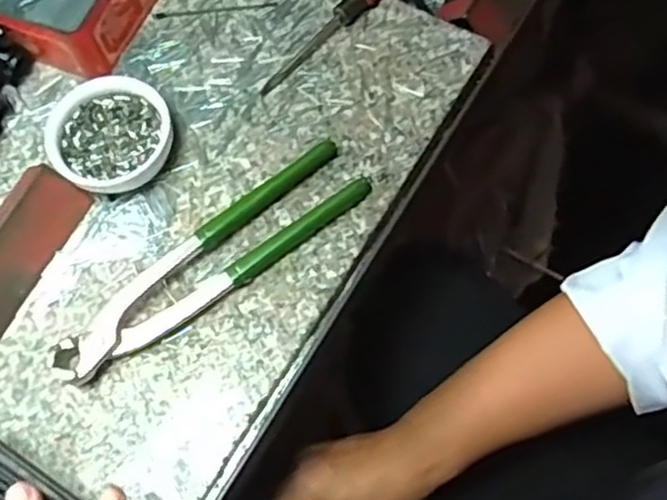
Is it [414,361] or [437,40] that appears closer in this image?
[437,40]

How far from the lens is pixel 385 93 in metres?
0.45

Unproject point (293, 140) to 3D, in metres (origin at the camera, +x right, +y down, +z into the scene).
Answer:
(-0.025, -0.068, 0.443)

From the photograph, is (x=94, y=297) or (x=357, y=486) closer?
(x=94, y=297)

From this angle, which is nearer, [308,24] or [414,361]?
[308,24]

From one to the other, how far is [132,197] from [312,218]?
0.11m

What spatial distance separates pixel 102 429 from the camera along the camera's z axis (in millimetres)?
380

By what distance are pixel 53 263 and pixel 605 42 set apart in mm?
1017

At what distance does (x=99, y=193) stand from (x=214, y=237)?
0.08m

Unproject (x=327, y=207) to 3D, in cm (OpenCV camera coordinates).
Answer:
(-0.4, -2.5, 41.6)

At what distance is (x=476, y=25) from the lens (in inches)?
18.55

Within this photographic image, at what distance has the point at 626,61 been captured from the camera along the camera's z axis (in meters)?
1.17

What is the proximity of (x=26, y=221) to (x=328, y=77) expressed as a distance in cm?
20.5

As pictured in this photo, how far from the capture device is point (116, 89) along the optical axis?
0.44 metres

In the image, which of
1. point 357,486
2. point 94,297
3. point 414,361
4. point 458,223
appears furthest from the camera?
point 458,223

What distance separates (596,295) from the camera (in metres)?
0.40

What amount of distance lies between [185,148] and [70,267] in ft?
0.33

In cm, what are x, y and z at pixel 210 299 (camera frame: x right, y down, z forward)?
(-7.0, 2.8, 40.4)

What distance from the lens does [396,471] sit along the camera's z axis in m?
0.46

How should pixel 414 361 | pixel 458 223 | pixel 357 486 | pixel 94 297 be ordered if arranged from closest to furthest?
pixel 94 297 → pixel 357 486 → pixel 414 361 → pixel 458 223

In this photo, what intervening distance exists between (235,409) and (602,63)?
1024 millimetres

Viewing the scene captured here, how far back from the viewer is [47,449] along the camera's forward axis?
377 millimetres

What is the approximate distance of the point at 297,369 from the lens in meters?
0.39
